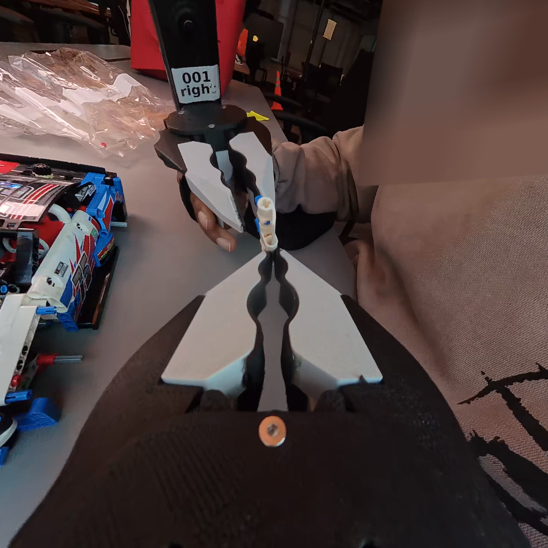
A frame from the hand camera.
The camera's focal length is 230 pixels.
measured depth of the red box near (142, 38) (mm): 697
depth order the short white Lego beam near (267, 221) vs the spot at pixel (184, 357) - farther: short white Lego beam near (267, 221)
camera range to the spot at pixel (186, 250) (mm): 273
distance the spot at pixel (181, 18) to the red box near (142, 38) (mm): 825
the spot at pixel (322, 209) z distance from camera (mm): 364
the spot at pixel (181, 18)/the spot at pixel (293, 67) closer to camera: spot at pixel (181, 18)
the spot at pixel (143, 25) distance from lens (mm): 678
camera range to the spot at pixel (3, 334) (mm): 129
